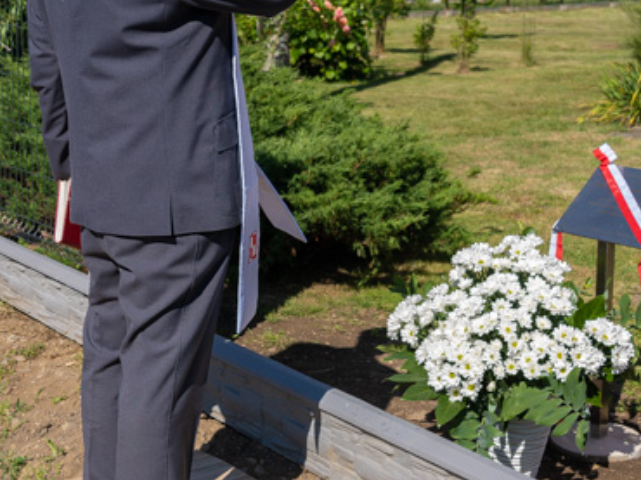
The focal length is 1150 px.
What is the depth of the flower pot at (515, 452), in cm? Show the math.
Endpoints: (529, 420), (513, 469)
Actual size ≈ 18.6 cm
Apparent size = √((529 - 513)² + (469 - 420)²) = 52 px
Distance = focal length × actual size / apparent size = 1150 × 18.6 / 52 = 411.3 cm
